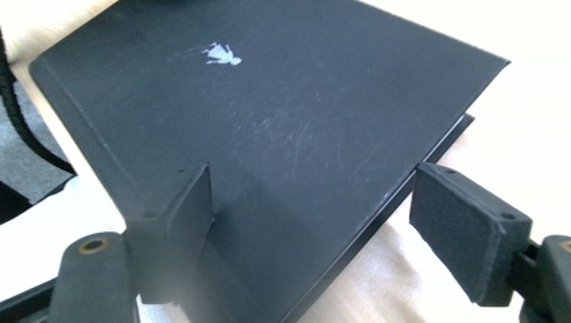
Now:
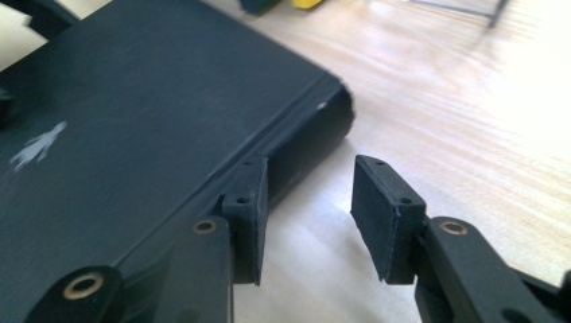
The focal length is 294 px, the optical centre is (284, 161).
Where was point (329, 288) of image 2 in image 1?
hidden
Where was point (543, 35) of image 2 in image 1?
out of view
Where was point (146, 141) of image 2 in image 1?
[292, 83]
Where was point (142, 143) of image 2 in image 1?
[288, 84]
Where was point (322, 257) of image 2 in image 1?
hidden
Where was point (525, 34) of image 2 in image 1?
out of view
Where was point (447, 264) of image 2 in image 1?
on the gripper
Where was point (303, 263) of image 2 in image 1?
hidden
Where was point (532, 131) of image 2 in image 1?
out of view
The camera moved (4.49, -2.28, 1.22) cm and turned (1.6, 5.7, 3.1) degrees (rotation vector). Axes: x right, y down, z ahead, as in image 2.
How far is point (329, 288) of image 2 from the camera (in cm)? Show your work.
In image 1: hidden, so can't triangulate
Depth by eye ~ 11.7 cm
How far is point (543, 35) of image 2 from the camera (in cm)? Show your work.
In image 1: out of view, so can't triangulate
Depth by eye ~ 16.4 cm
